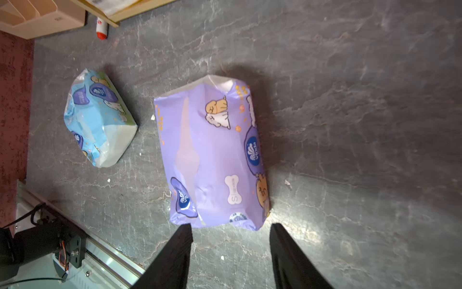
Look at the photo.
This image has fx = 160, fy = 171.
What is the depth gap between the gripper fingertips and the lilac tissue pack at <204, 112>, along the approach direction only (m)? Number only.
0.080
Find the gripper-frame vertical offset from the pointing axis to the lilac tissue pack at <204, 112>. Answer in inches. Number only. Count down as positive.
-1.7
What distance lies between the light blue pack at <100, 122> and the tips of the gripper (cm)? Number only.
25.5
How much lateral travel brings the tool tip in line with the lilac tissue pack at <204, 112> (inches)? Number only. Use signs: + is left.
0.9
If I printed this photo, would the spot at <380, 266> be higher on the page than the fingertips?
no
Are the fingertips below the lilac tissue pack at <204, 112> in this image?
yes
